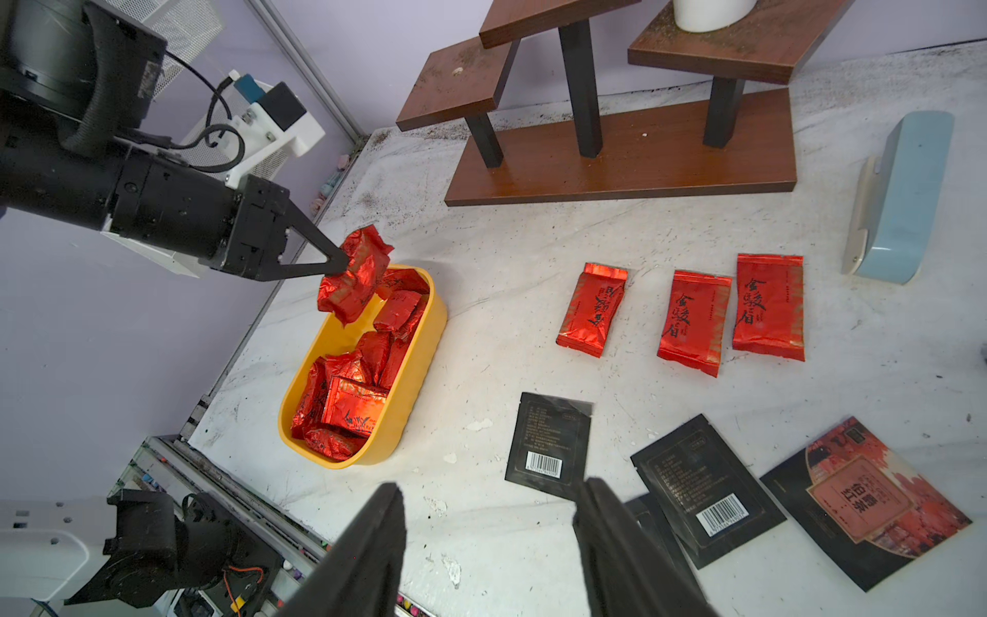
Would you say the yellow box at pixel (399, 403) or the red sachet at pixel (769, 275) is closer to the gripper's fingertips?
The yellow box.

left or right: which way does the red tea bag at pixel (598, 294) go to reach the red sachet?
Right.

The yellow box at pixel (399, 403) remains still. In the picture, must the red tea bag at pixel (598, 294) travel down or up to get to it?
Down.

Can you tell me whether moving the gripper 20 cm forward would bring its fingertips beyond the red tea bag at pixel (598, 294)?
No.

